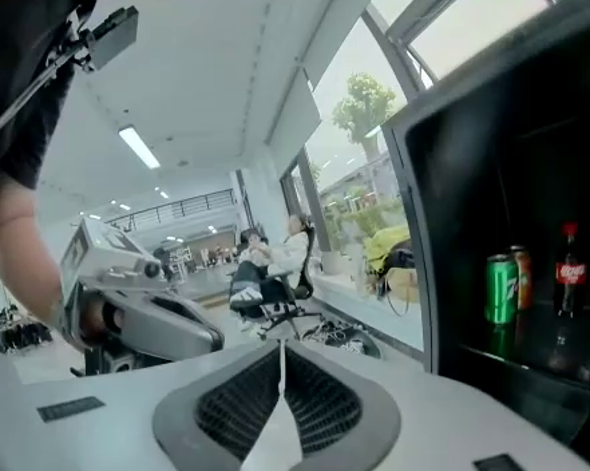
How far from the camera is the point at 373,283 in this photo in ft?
4.279

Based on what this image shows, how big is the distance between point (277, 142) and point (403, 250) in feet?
8.047

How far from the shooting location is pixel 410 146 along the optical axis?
0.883ft

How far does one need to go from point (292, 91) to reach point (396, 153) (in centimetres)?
226.4

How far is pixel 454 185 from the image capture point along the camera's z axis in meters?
0.248

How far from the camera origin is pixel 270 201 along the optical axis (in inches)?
128.68

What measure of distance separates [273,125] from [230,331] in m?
2.865

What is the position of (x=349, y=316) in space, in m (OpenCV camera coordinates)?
(0.503, 0.731, 1.736)

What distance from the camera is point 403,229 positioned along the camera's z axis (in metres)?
1.205

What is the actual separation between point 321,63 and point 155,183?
356.0 cm

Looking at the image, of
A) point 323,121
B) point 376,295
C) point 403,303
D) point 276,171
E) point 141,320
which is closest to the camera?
point 141,320

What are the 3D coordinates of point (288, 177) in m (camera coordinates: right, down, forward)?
(-0.098, -0.900, 3.058)

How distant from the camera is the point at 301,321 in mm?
1866

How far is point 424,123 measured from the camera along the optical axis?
23.7 cm

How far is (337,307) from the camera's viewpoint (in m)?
1.923

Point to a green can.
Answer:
(502, 288)

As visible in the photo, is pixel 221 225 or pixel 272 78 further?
pixel 221 225

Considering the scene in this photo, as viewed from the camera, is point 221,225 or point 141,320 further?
point 221,225
